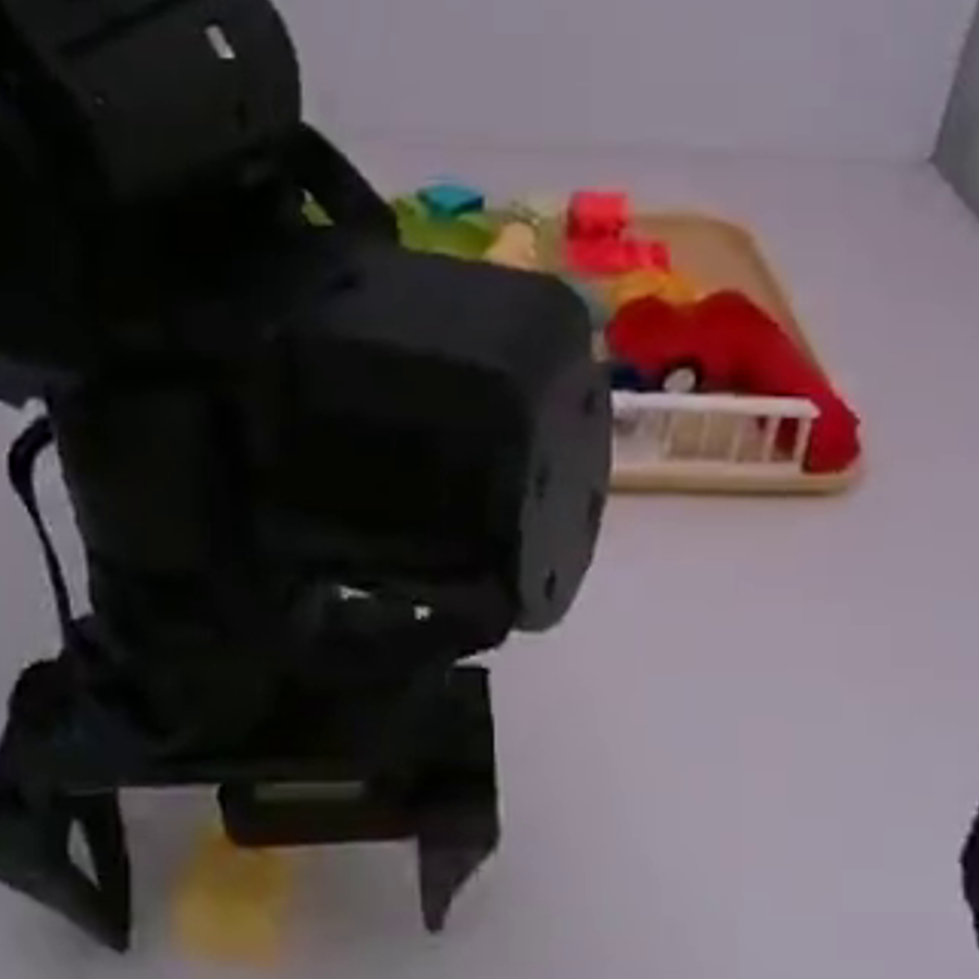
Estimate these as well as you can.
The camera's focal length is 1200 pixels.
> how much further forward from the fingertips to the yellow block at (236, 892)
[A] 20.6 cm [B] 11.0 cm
[A]
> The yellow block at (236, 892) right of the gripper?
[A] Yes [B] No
[B]
